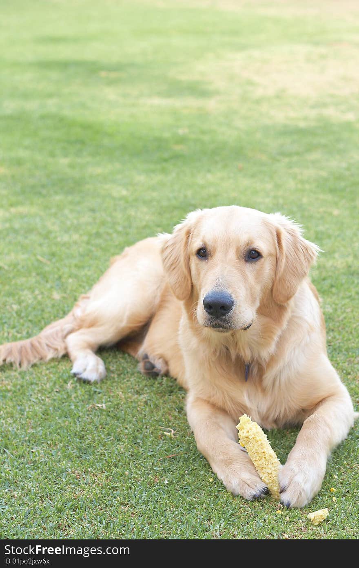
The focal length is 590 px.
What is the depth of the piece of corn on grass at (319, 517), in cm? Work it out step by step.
Opposite edges: (307, 519), (328, 511)
Real size ≈ 10.3 cm
Size in pixels = √((328 − 307)² + (519 − 511)²) = 22 px
Depth = focal length × real size / size in pixels = 590 × 10.3 / 22 = 276.2 cm
